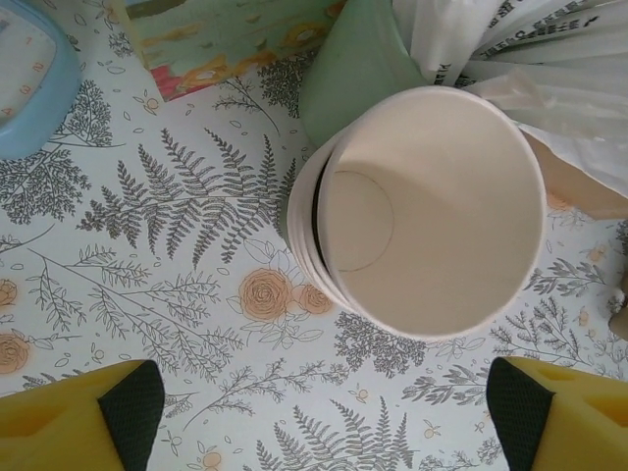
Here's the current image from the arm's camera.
Question: Would 0.1 m of travel straight ahead put the fingertips further forward than the blue clock near (x=40, y=71)?
Answer: No

Question: The green cup near (x=363, y=66) is the destination. Which way should the blue clock near (x=40, y=71) be pushed: left or right?
Answer: Right

Question: Would the gripper's fingertips stop short of the green cup near (x=363, y=66) on a forward move of 0.072 m?
Answer: Yes

